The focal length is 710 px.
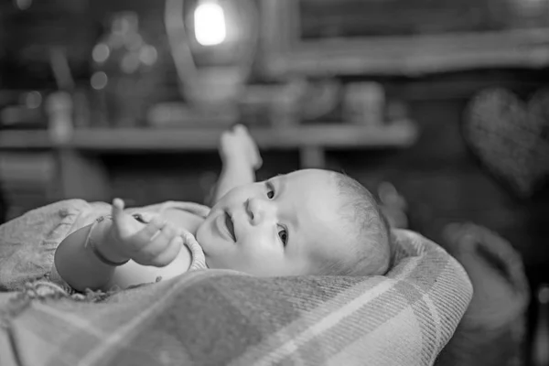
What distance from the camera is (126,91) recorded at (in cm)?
259

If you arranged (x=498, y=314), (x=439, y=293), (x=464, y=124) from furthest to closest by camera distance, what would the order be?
(x=464, y=124)
(x=498, y=314)
(x=439, y=293)

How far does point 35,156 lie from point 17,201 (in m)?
0.18

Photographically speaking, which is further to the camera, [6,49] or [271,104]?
[6,49]

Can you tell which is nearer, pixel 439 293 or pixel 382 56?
pixel 439 293

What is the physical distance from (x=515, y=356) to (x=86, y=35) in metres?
1.98

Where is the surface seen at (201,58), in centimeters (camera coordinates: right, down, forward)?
(-27, -46, 259)

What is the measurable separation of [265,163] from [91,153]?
65cm

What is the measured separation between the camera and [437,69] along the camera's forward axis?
2461 millimetres

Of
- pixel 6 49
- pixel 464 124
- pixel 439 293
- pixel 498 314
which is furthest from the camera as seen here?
pixel 6 49

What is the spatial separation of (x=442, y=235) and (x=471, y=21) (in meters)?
0.75

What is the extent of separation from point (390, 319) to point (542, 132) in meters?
1.79

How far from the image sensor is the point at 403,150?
2.53m

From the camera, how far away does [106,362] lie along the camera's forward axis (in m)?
0.66

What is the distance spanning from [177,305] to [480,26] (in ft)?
6.64

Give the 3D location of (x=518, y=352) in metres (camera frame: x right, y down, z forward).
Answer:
(0.74, 0.51, 2.14)

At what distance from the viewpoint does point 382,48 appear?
98.6 inches

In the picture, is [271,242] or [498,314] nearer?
[271,242]

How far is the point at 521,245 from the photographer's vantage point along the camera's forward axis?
247 cm

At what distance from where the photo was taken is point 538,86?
94.8 inches

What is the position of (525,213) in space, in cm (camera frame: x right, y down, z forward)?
(87, 11, 245)

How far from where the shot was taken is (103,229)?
2.64 ft

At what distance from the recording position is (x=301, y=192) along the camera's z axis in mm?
1014
